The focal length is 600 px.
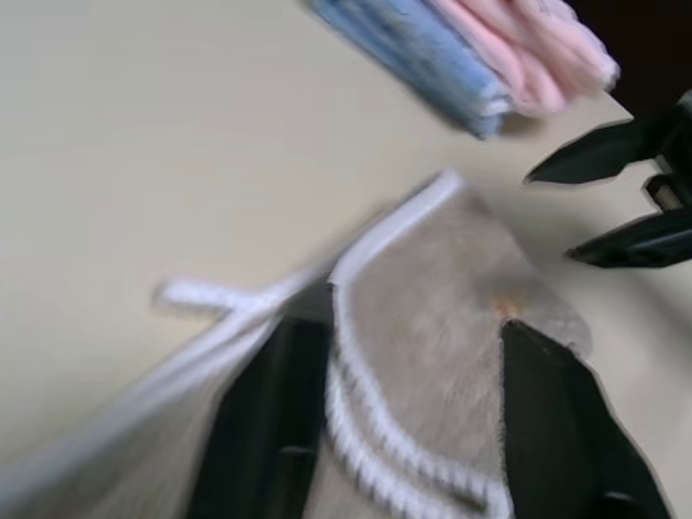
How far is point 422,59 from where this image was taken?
40.7 cm

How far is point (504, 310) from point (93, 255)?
0.200 metres

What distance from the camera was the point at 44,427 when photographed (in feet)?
0.650

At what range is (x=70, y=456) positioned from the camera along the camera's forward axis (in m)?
0.196

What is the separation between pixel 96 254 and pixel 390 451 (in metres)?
0.142

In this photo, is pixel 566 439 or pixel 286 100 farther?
pixel 286 100

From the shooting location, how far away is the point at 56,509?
0.186 m

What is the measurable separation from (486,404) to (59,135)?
227mm

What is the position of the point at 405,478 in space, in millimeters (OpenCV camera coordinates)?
(24, 87, 231)

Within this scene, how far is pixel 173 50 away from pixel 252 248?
0.137 meters

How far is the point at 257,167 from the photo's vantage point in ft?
1.027

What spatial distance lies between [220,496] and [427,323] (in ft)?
0.718

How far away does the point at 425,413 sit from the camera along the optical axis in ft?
0.833

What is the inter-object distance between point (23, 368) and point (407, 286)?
166 mm

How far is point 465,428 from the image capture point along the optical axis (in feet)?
0.842

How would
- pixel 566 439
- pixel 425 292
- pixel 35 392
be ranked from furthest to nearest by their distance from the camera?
pixel 425 292 > pixel 35 392 > pixel 566 439

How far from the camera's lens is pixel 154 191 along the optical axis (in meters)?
0.277

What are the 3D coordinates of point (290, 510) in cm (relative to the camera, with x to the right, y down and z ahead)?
(-0.8, 3.6, 8.4)

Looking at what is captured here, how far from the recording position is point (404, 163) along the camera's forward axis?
36.9cm

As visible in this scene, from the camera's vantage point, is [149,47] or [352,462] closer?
[352,462]

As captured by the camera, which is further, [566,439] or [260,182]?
[260,182]

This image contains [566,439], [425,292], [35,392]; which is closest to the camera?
[566,439]

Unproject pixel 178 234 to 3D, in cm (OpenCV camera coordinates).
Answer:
(-7.3, -1.1, 26.8)
